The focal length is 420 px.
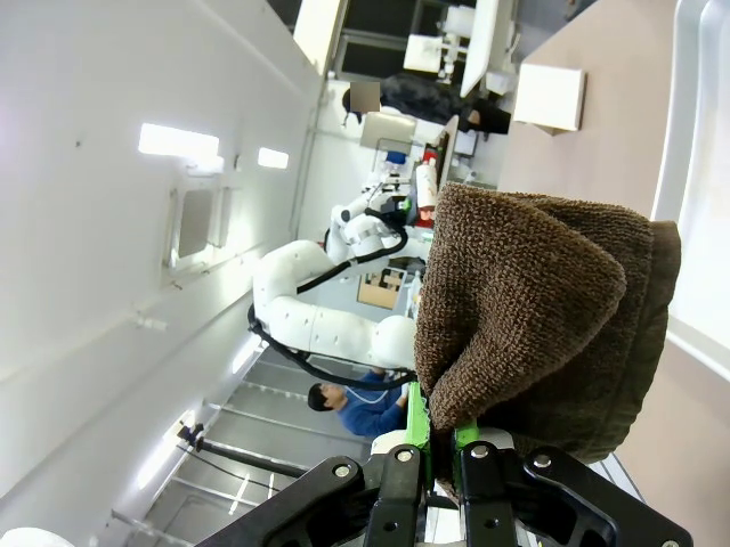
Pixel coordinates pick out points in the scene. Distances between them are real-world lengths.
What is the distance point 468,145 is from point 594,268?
18.250ft

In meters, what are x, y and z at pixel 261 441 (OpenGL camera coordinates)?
(-0.969, -1.560, -3.904)

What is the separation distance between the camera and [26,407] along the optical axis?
61.00 inches

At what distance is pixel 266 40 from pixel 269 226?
2260 millimetres

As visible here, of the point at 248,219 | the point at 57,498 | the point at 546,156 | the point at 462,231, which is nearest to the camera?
the point at 462,231

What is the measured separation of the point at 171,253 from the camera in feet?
9.329

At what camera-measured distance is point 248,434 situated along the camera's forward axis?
3956 millimetres

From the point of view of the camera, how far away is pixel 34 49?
44.16 inches

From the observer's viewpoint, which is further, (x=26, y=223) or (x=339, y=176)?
(x=339, y=176)

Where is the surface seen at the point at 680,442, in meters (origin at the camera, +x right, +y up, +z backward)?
(0.263, -0.128, -0.250)

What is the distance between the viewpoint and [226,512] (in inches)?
112.47

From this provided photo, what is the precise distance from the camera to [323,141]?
5.778 meters

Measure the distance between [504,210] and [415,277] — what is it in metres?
2.946

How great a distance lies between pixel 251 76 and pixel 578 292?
392.6cm

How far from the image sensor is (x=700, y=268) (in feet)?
0.886

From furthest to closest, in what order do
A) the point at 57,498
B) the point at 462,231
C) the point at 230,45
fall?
the point at 230,45 > the point at 57,498 > the point at 462,231

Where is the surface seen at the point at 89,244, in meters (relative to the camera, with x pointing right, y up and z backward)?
(-1.453, 0.224, -1.922)

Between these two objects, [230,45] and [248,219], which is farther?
[248,219]

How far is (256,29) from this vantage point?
3121 millimetres

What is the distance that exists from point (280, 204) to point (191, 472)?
132.92 inches

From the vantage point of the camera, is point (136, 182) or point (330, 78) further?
point (330, 78)

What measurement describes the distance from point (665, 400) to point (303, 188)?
5.946 meters

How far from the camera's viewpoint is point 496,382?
0.103m
